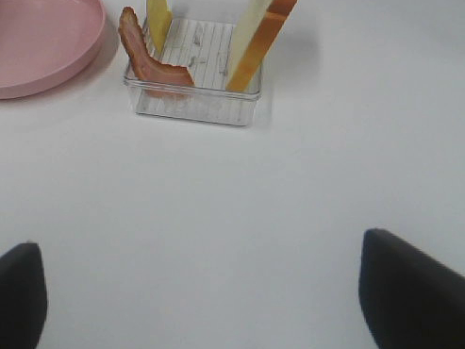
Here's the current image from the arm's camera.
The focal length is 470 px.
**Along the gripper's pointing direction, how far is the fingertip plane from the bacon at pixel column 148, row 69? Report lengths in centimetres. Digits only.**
36.2

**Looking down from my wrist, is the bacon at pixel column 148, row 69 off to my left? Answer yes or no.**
Yes.

